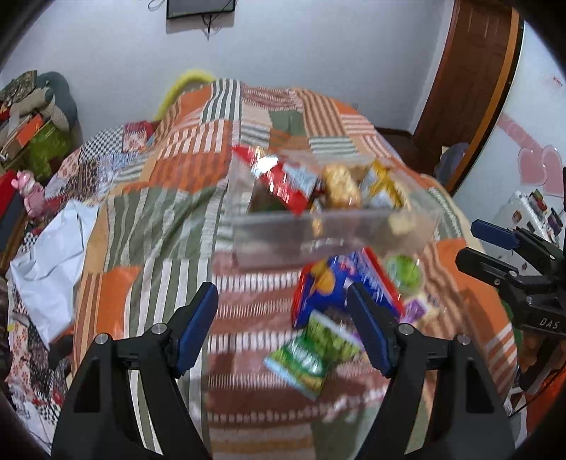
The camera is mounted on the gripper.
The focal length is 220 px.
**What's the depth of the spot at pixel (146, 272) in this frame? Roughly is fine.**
approx. 22 cm

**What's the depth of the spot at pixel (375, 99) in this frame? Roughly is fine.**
approx. 160 cm

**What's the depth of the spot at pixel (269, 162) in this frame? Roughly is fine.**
approx. 20 cm

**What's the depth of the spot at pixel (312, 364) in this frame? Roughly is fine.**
approx. 16 cm

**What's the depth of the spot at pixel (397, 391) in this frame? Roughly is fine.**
approx. 4 cm

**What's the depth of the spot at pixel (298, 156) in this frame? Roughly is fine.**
approx. 31 cm

